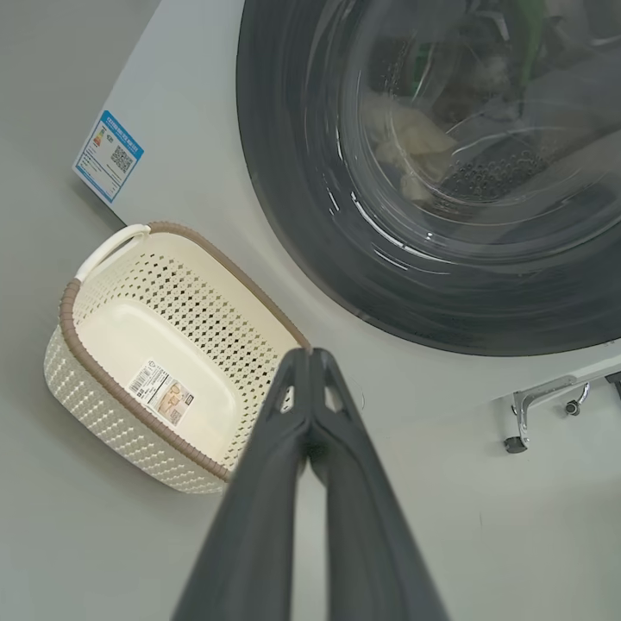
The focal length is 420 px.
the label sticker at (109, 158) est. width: 7.0 centimetres
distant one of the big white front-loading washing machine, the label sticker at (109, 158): The label sticker
